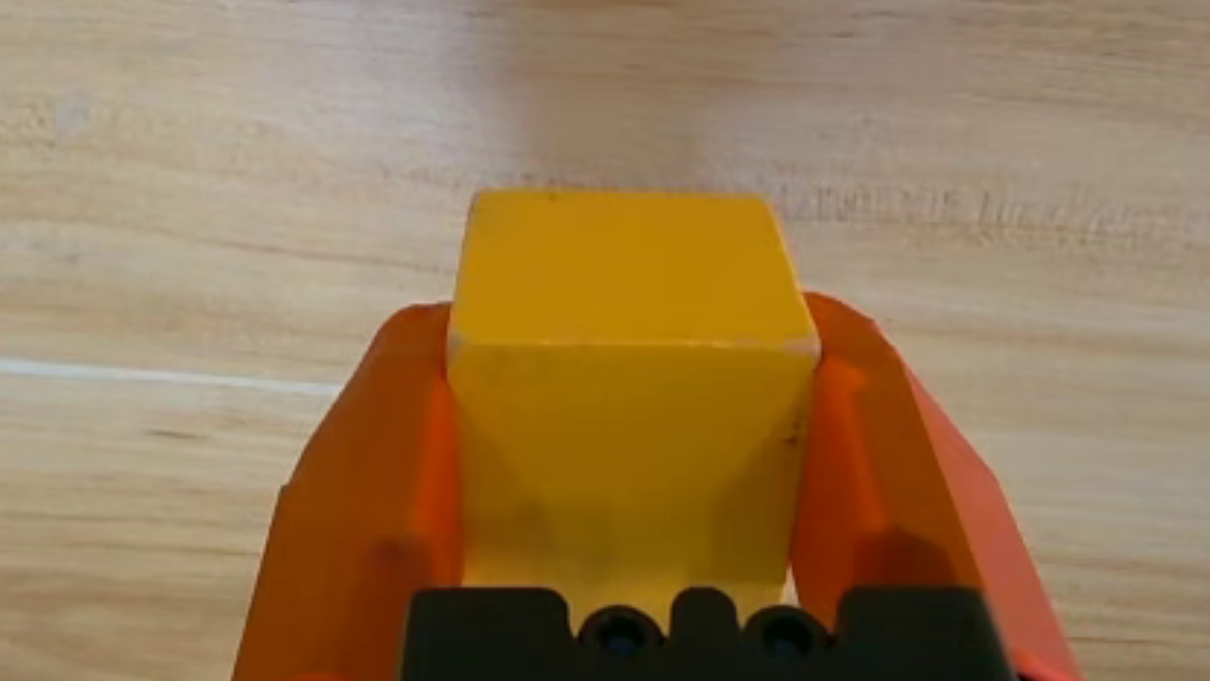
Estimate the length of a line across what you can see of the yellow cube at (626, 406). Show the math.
Physical span ~ 3.9 cm
Opposite edges: (457, 406), (808, 406)
Apparent span = 808 - 457 = 351 px
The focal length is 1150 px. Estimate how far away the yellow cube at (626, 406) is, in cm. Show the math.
Distance = focal length * physical span / apparent span = 1150 * 3.9 / 351 = 12.8 cm
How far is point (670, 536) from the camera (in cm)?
13.6
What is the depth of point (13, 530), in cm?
23.8
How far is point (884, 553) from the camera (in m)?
0.10
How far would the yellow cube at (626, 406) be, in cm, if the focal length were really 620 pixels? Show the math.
Distance = focal length * physical span / apparent span = 620 * 3.9 / 351 = 6.9 cm
